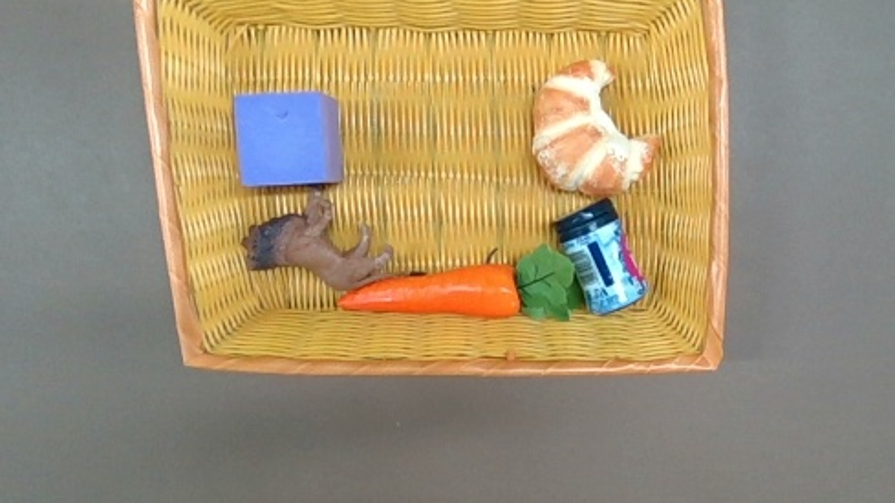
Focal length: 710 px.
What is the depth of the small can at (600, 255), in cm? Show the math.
Real size ≈ 7.8 cm
Edge pixels: (581, 211), (623, 308)
Apparent size = √((623 - 581)² + (308 - 211)²) = 106 px
Distance = focal length · real size / apparent size = 710 · 7.8 / 106 = 52.2 cm
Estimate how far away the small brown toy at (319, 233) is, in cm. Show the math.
Real size ≈ 5.5 cm
Edge pixels: (311, 272), (327, 202)
Apparent size = √((327 - 311)² + (272 - 202)²) = 72 px
Distance = focal length · real size / apparent size = 710 · 5.5 / 72 = 54.2 cm
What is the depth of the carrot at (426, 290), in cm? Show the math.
Real size ≈ 13.1 cm
Edge pixels: (350, 290), (517, 290)
Apparent size = 517 - 350 = 167 px
Distance = focal length · real size / apparent size = 710 · 13.1 / 167 = 55.7 cm
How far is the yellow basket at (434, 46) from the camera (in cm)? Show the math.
Real size ≈ 39.5 cm
Edge pixels: (154, 163), (727, 163)
Apparent size = 727 - 154 = 573 px
Distance = focal length · real size / apparent size = 710 · 39.5 / 573 = 48.9 cm
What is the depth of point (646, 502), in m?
0.59
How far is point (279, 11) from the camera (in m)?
0.51
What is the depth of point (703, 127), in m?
0.50
